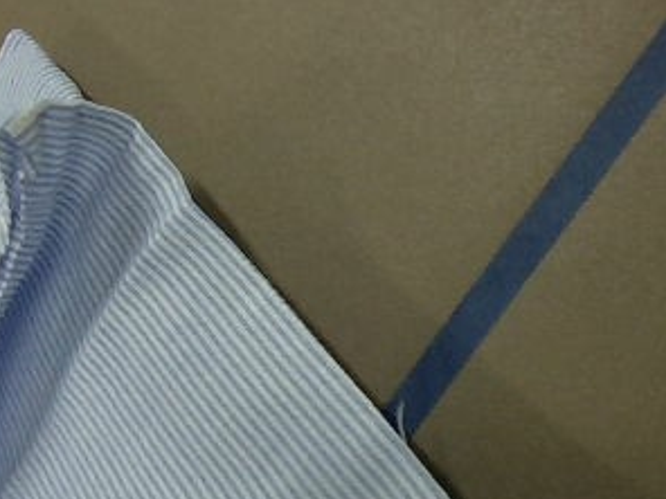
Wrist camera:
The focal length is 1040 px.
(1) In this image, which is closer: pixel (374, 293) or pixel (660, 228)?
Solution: Pixel (660, 228).
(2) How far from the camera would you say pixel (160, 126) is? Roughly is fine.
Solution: About 12 inches.
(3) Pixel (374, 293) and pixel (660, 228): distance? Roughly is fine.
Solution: About 3 inches.
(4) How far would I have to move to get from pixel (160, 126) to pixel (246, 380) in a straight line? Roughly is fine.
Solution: About 3 inches.
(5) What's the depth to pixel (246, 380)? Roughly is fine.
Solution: About 10 inches.
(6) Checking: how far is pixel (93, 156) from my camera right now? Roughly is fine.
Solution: About 11 inches.
